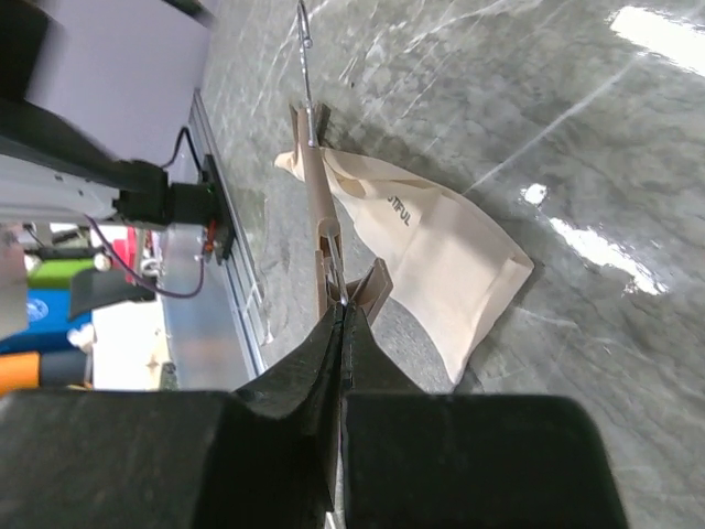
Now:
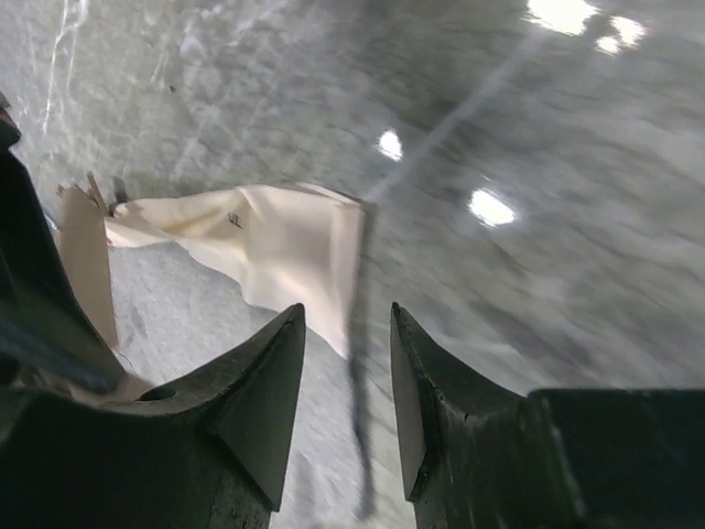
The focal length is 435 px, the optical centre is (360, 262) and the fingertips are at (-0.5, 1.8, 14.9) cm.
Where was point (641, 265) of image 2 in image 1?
out of view
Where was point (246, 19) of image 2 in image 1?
[421, 32]
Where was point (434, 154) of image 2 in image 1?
[543, 145]
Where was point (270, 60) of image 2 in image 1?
[432, 64]
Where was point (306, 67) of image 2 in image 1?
[458, 71]
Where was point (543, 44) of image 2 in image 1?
[654, 55]
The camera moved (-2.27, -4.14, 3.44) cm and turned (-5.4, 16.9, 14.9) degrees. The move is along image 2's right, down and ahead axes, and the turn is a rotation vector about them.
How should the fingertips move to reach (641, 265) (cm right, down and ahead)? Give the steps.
Match in image 1: out of view, so can't triangulate
Depth ≈ 13.2 cm
Right of the camera = (x − centre x) × depth ÷ focal length = (641 − 360) × 13.2 ÷ 435 = 8.5 cm
Down from the camera = (y − centre y) × depth ÷ focal length = (265 − 262) × 13.2 ÷ 435 = 0.1 cm
Offset = (right, down, depth) − fingertips = (8.5, 0.1, 13.2) − (-0.5, 1.8, 14.9) = (9.0, -1.7, -1.7) cm
Between the fingers? no
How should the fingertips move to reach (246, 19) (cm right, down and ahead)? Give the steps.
Match in image 1: (421, 32)
Lens distortion: small
With the camera's turn undone = (421, 32) rotated by (5.4, -16.9, -14.9) degrees = (220, -21)
Disparity in y = -21 − 19 = -40 px
Pixels from centre = -21 − 262 = -283 px
Depth = (focal length × move down − pixels from centre × move ahead) ÷ disparity = (435 × (-4.14) − (-283) × 3.44) ÷ (-40) = (-1800.9 − (-973.52)) ÷ (-40) = -827.38 ÷ (-40) = 20.7 cm
Right of the camera = (x − centre x) × depth ÷ focal length = (246 − 360) × 20.7 ÷ 435 = -5.4 cm
Down from the camera = (y − centre y) × depth ÷ focal length = (19 − 262) × 20.7 ÷ 435 = -11.6 cm
Offset = (right, down, depth) − fingertips = (-5.4, -11.6, 20.7) − (-0.5, 1.8, 14.9) = (-4.9, -13.4, 5.8) cm
Between the fingers? no
